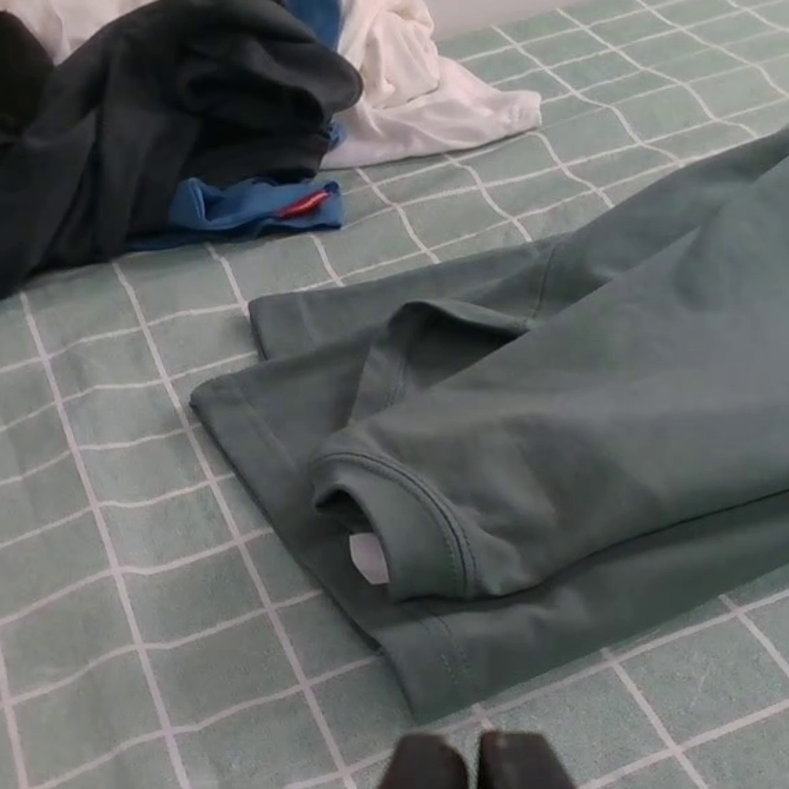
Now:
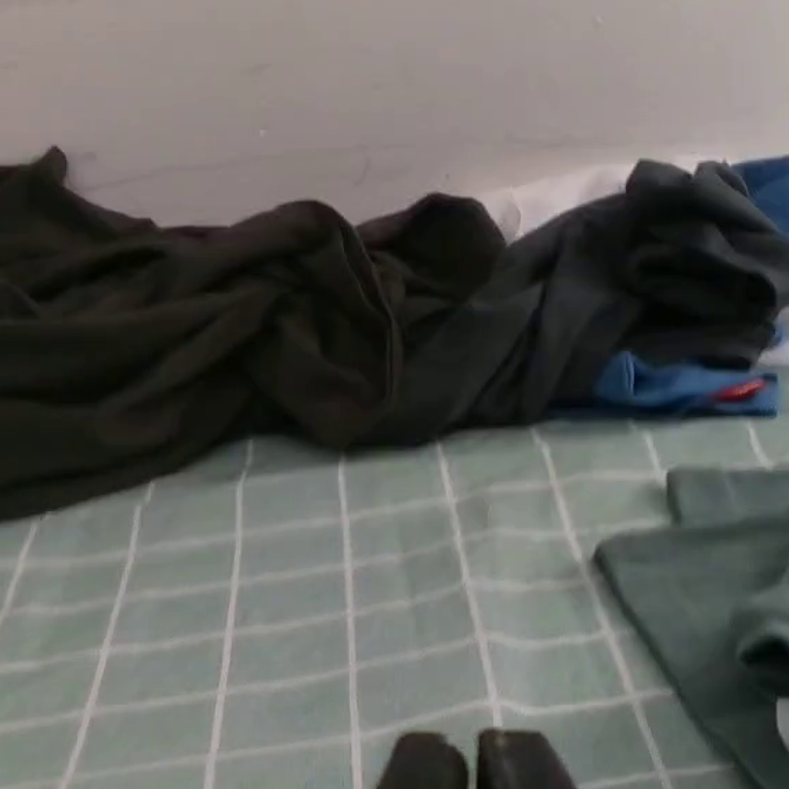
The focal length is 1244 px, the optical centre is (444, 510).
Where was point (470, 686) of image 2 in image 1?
[91, 557]
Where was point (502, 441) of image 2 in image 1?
[86, 283]
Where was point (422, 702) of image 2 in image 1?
[48, 581]
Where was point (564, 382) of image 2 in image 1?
[137, 213]
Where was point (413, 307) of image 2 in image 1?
out of view
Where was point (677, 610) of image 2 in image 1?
[267, 448]
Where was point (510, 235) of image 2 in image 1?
[54, 52]
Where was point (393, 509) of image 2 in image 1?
out of view
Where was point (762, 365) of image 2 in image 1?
[323, 171]
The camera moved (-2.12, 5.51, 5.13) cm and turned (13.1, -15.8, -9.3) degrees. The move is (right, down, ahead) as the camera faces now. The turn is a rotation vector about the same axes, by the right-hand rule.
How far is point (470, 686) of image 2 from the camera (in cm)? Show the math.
In image 1: (91, 557)
Lens distortion: small
Corrected for the turn = (91, 557) rotated by (-13.1, 15.8, 9.3) degrees = (412, 812)
Shift in y = 812 - 686 = 126 px
Pixels from centre = 812 - 510 = 302 px
Depth = (focal length * move down - pixels from centre * move ahead) / shift = (1244 * 5.51 - 302 * 5.13) / 126 = (6854.44 - 1549.26) / 126 = 5305.18 / 126 = 42.1 cm
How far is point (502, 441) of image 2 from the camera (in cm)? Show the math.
In image 1: (86, 283)
Lens distortion: small
Corrected for the turn = (86, 283) rotated by (-13.1, 15.8, 9.3) degrees = (458, 549)
Shift in y = 549 - 441 = 108 px
Pixels from centre = 549 - 510 = 39 px
Depth = (focal length * move down - pixels from centre * move ahead) / shift = (1244 * 5.51 - 39 * 5.13) / 108 = (6854.44 - 200.07) / 108 = 6654.37 / 108 = 61.6 cm
